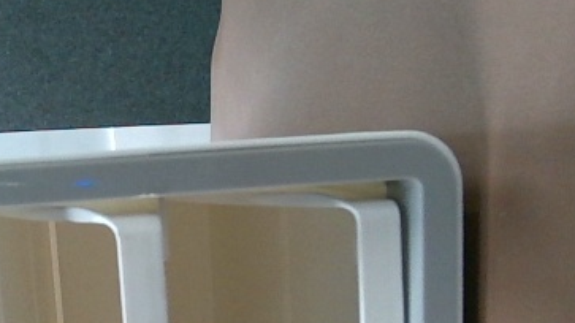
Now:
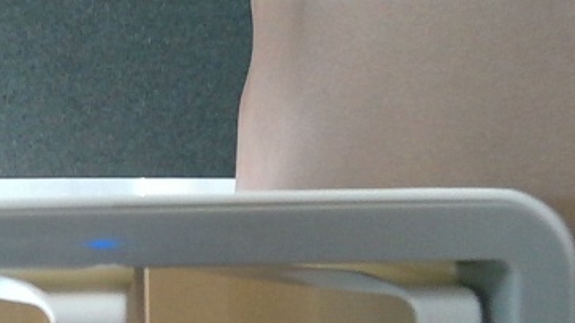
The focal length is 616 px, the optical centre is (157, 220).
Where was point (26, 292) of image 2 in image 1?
[91, 217]
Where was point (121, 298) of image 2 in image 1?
[156, 218]
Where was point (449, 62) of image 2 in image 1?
[384, 31]
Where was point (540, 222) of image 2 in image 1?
[437, 153]
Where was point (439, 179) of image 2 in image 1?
[379, 123]
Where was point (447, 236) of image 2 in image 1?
[375, 166]
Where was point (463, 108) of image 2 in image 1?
[395, 68]
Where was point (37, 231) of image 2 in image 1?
[98, 175]
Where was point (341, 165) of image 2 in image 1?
[305, 112]
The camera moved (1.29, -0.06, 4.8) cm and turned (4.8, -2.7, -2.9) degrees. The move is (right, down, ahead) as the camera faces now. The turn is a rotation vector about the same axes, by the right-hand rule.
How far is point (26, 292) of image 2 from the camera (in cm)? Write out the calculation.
Match in image 1: (91, 217)
Lens distortion: small
With the camera's turn undone = (91, 217) rotated by (-4.8, 2.7, 2.9) degrees = (119, 266)
Disparity in x = 119 - 26 = 93 px
Pixels from centre = 119 - 157 = -38 px
Depth = (focal length * move right - pixels from centre * move ahead) / disparity = (616 * 1.29 - (-38) * 4.8) / 93 = (794.64 - (-182.4)) / 93 = 977.04 / 93 = 10.5 cm
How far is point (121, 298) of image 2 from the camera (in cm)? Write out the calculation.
Match in image 1: (156, 218)
Lens distortion: small
With the camera's turn undone = (156, 218) rotated by (-4.8, 2.7, 2.9) degrees = (184, 270)
Disparity in x = 184 - 121 = 63 px
Pixels from centre = 184 - 157 = 27 px
Depth = (focal length * move right - pixels from centre * move ahead) / disparity = (616 * 1.29 - 27 * 4.8) / 63 = (794.64 - 129.6) / 63 = 665.04 / 63 = 10.6 cm
